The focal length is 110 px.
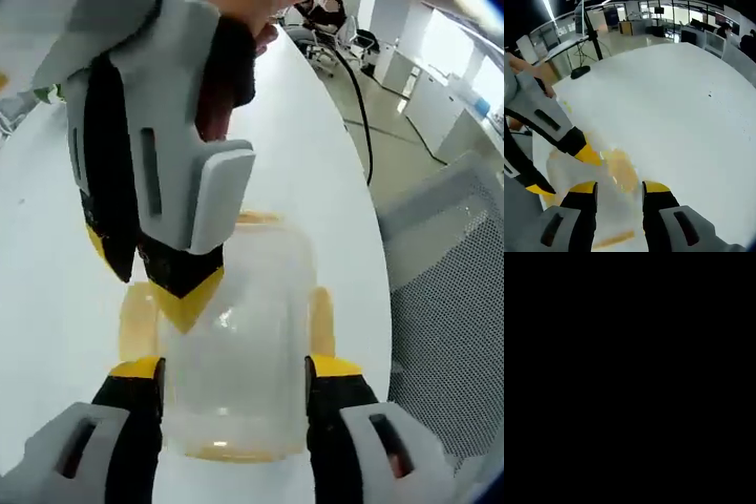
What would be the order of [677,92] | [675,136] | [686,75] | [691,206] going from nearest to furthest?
[691,206], [675,136], [677,92], [686,75]

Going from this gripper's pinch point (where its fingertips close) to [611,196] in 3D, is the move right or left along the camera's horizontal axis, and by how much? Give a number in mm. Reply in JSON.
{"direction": "left", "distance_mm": 31}

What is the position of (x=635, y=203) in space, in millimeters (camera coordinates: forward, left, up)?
(170, -13, -143)

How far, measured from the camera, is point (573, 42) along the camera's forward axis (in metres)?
0.410

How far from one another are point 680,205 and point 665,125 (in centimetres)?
18.0

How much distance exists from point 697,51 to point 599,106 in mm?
796

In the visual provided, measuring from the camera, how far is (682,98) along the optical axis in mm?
298

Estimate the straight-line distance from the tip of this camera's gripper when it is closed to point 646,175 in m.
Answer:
0.087

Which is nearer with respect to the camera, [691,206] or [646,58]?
[691,206]

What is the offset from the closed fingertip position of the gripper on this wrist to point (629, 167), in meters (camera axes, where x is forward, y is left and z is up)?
(0.082, -0.002, -0.023)

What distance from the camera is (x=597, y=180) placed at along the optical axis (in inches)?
7.83

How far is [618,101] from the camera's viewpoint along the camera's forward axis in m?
0.308

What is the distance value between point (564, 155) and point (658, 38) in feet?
14.343

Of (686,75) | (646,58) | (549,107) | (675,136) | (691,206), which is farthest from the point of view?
(646,58)

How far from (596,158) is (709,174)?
23.0cm

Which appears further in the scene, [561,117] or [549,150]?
[549,150]

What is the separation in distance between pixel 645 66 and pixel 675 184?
0.426m

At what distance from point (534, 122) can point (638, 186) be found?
19.4cm

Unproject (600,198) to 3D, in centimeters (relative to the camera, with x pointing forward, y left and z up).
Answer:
(17.8, 5.4, -14.1)

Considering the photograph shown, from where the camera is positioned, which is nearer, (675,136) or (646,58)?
(675,136)

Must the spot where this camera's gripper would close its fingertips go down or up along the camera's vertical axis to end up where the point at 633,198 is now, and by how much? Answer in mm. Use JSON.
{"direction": "down", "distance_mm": 75}

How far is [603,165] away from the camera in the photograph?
21.5 cm

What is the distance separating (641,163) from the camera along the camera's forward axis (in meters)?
0.212

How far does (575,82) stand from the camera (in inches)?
16.19

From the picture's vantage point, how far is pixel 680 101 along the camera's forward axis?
0.293m

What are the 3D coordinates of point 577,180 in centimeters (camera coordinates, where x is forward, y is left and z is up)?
(19.9, 11.2, -11.8)

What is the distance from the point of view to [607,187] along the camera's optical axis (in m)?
0.190
